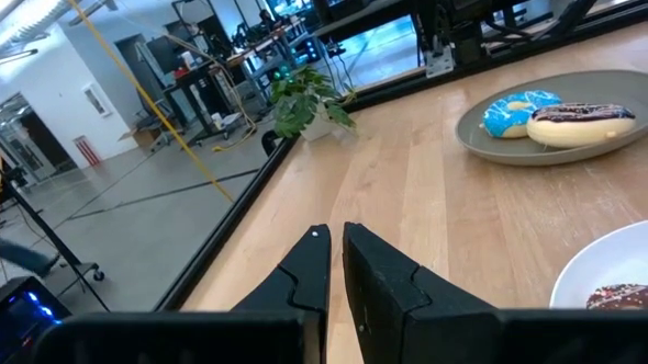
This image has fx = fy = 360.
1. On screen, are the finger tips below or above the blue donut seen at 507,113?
In the camera image, the finger tips are below the blue donut seen at 507,113.
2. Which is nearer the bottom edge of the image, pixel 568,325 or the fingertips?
Pixel 568,325 is closer to the bottom edge than the fingertips.
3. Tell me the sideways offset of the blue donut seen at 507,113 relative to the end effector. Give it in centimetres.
Approximately 22.9 cm right.
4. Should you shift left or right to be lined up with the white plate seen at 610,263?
I'm going with right.
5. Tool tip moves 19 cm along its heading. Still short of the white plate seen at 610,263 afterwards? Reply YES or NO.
NO
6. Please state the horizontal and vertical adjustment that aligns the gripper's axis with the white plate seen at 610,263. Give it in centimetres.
Go 19.3 cm right and 8.1 cm down.
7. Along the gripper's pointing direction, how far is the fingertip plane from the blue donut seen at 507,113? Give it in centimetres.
It's 30.9 cm.
